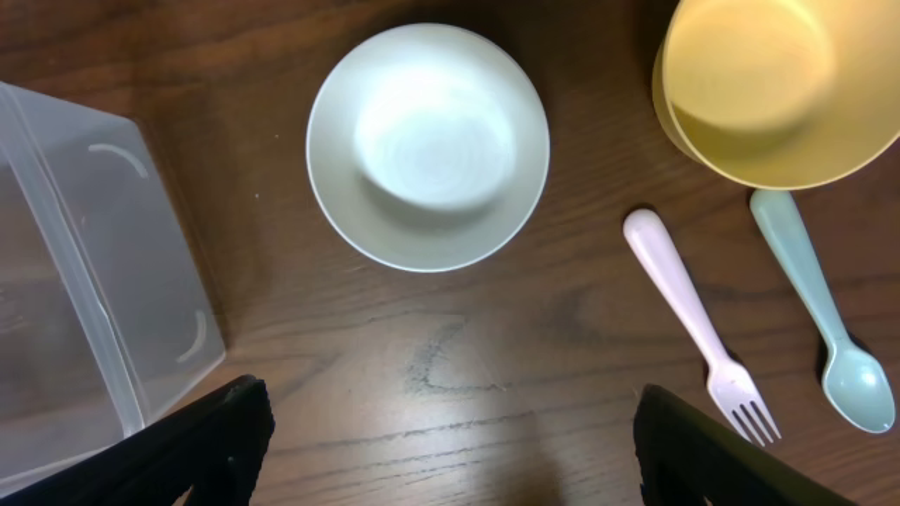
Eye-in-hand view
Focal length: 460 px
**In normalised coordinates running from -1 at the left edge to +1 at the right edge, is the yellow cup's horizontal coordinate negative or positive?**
positive

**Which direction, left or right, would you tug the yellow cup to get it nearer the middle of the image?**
left

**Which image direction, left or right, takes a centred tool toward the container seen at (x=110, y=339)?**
left

